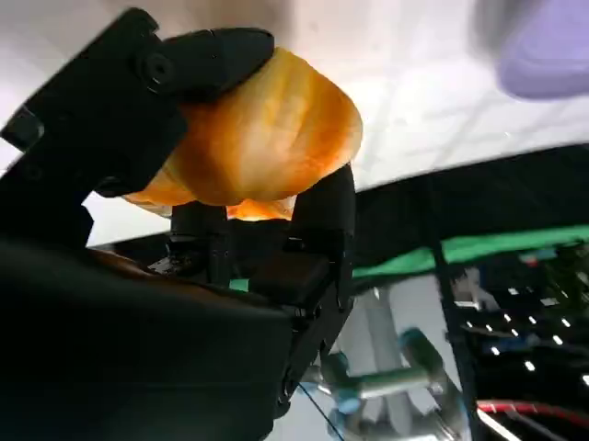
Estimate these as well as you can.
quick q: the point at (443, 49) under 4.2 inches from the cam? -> No
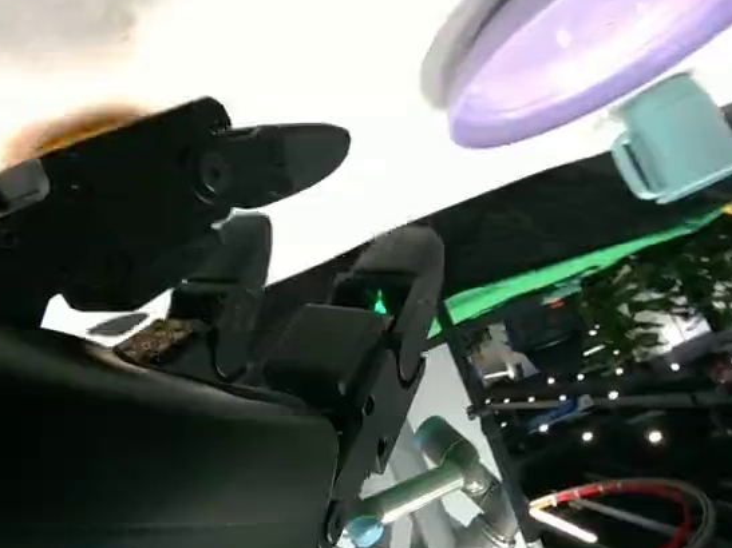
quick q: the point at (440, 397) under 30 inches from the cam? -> No
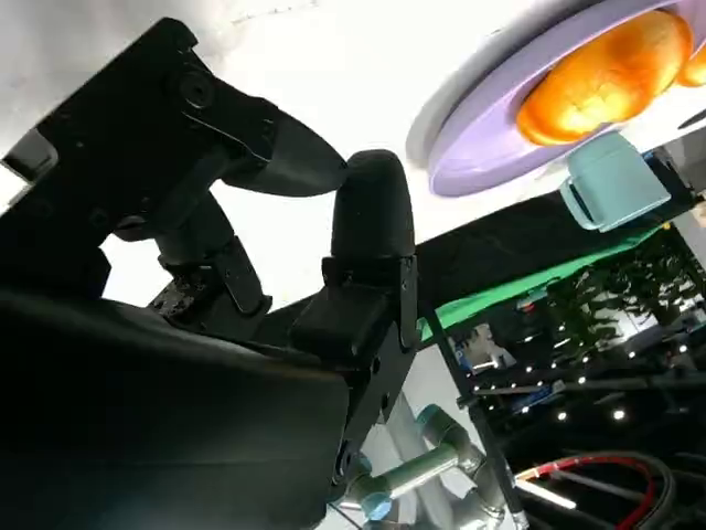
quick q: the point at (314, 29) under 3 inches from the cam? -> No
